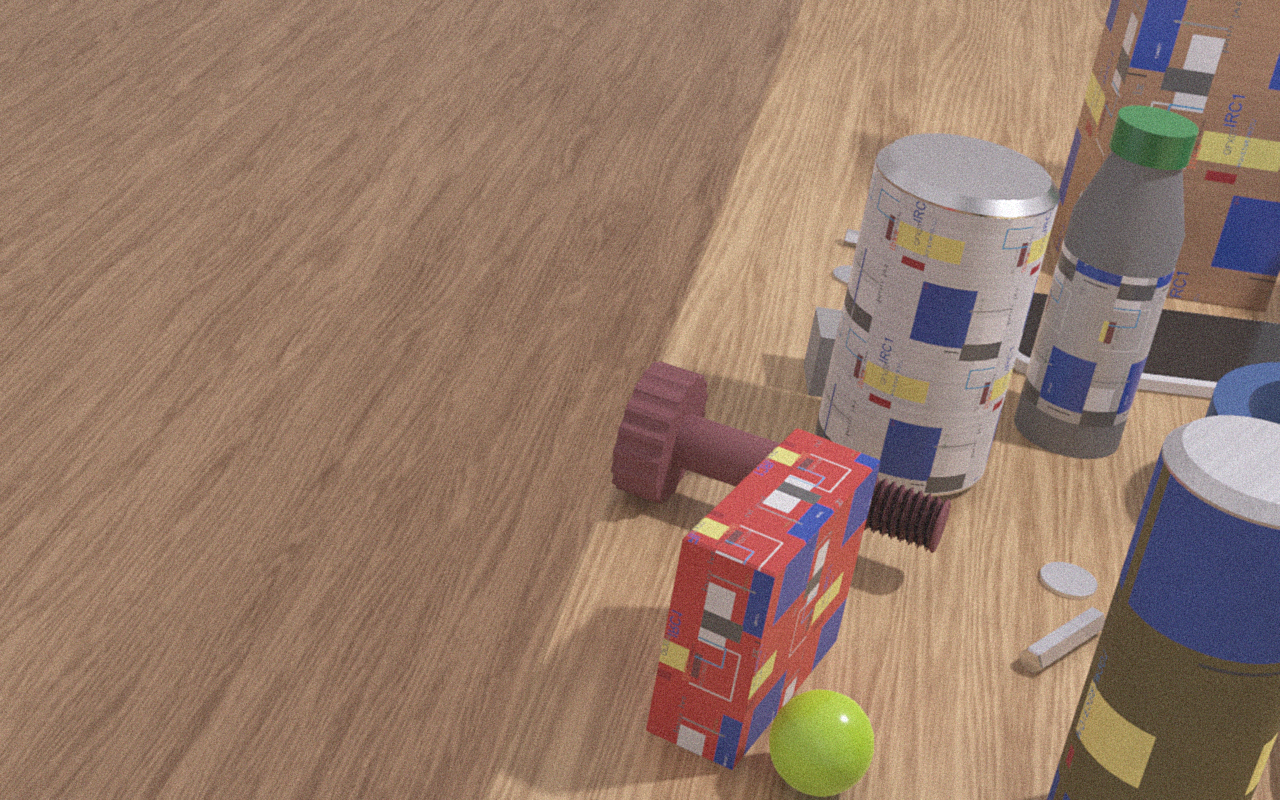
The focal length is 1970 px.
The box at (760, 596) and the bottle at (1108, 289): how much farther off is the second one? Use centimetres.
~19.1 centimeters
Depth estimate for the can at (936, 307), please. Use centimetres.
~68.9 centimeters
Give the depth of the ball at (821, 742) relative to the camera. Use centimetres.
~55.9 centimeters
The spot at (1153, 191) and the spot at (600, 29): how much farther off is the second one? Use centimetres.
~235.7 centimeters
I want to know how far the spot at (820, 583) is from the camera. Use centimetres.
~59.7 centimeters
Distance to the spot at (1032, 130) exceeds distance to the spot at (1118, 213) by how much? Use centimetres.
~36.6 centimeters
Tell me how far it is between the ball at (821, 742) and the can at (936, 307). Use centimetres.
~19.1 centimeters
